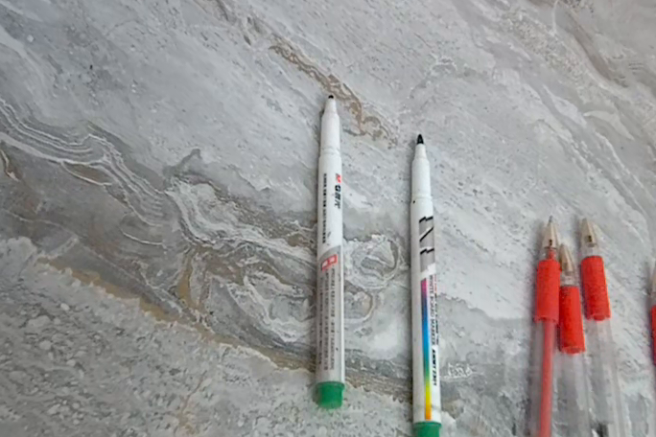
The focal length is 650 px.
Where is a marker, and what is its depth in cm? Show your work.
Pixel: (329, 296)
Endpoints: (329, 96), (329, 408)
Size in pixels = 408 − 96 = 312 px
Physical size ≈ 13.0 cm
Distance = focal length × physical size / size in pixels = 650 × 13.0 / 312 = 27.1 cm
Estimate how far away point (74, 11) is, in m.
0.261
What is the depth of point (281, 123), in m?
0.282
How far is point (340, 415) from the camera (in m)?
0.242
